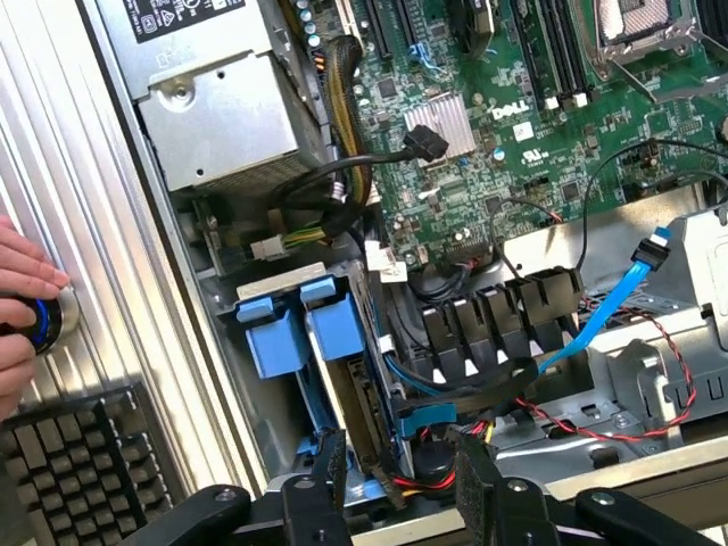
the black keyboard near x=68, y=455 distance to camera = 37 centimetres
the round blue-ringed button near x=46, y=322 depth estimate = 36 centimetres
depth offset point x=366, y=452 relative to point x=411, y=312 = -14 centimetres
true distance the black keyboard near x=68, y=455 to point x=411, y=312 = 31 centimetres
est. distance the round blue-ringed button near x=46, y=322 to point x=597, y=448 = 41 centimetres
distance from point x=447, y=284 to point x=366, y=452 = 15 centimetres
